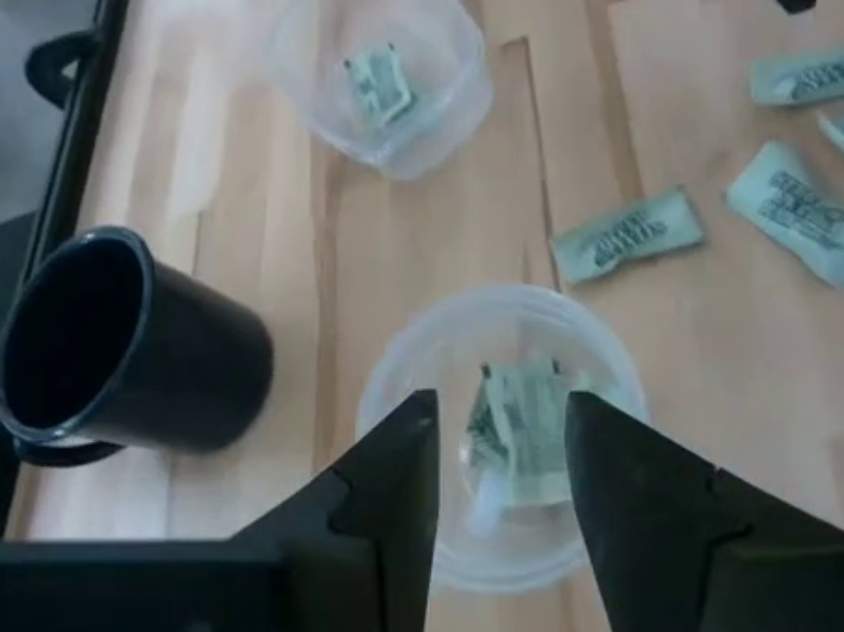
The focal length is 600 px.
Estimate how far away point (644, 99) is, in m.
0.29
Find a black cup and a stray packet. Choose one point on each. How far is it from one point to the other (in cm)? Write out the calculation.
Black cup: at (132, 354), depth ≈ 24.4 cm
Stray packet: at (835, 235), depth ≈ 22.7 cm
Offset across the image ≈ 28.0 cm
Depth offset = 24.4 - 22.7 = 1.7 cm
Straight-line distance = √(offset across the image² + depth offset²) = √(28.0² + 1.7²) = 28.1 cm
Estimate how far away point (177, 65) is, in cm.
47.2
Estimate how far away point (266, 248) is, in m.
0.36
